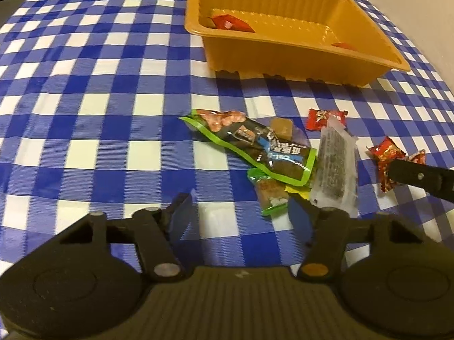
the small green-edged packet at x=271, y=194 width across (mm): 22
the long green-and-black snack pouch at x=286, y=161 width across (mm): 30
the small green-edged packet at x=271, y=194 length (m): 0.033
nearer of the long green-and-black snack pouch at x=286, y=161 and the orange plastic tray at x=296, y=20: long green-and-black snack pouch
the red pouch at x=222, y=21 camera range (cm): 29.4
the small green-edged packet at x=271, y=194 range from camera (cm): 18.5
